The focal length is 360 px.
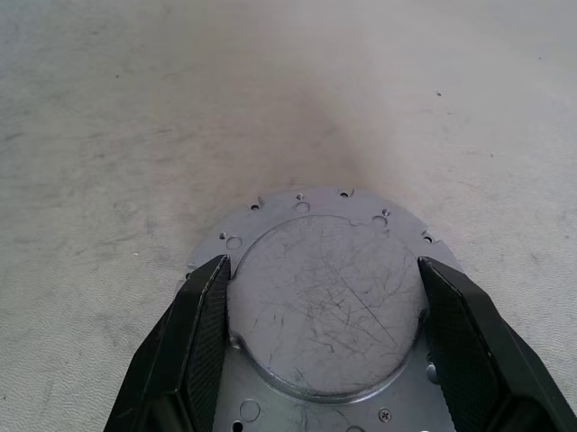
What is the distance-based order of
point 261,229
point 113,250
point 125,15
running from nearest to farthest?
point 261,229 < point 113,250 < point 125,15

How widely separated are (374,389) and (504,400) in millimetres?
28

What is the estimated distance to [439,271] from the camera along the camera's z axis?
0.301ft

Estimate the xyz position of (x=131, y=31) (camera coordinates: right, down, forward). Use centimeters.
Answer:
(-11.5, -13.4, 26.1)

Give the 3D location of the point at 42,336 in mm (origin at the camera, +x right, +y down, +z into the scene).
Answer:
(-88, 45, 126)

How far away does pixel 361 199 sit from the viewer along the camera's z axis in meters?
0.119

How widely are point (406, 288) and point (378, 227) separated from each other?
0.021 metres

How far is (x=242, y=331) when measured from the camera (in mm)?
90

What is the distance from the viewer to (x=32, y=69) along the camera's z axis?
22.7 cm

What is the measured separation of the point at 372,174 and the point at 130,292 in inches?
4.76

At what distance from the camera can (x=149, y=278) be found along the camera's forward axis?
5.55 inches

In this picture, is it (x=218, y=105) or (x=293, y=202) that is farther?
(x=218, y=105)

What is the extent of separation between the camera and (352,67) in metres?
0.236

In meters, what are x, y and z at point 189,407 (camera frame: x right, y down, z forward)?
(-0.018, 0.036, 0.064)

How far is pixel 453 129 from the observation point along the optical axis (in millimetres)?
200

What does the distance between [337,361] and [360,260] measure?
29 mm

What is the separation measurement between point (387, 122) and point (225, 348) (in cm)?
15.6

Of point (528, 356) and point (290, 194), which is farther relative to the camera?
point (290, 194)

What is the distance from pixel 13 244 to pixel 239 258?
111 mm

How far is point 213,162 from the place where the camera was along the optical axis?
0.596 ft

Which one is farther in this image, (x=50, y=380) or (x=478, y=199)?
(x=478, y=199)

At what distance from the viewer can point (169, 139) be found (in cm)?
19.1

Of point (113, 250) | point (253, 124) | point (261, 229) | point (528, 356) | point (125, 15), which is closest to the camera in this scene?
point (528, 356)
